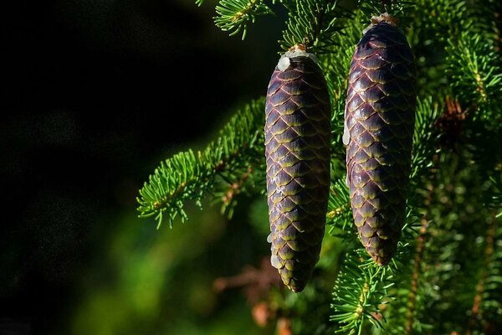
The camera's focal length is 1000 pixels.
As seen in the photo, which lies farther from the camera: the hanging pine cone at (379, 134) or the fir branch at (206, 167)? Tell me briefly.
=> The more distant is the fir branch.
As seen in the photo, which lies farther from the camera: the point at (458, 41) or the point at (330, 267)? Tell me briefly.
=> The more distant is the point at (330, 267).
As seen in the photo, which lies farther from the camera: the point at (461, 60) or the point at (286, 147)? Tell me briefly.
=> The more distant is the point at (461, 60).
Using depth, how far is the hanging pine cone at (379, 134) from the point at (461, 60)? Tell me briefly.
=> ~0.137 m
